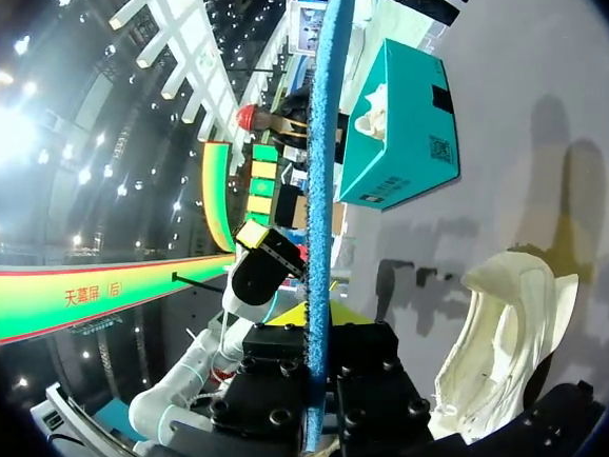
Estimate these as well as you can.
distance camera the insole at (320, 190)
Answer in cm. About 6.3 cm.
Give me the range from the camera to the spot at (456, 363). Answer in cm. About 13.9 cm.
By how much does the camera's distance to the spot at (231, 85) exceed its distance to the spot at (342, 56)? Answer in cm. About 672.1 cm.
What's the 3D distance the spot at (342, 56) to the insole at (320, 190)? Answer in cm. About 4.4 cm.
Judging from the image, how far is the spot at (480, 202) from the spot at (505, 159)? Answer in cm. About 7.3 cm.
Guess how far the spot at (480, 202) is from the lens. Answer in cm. About 23.8 cm.
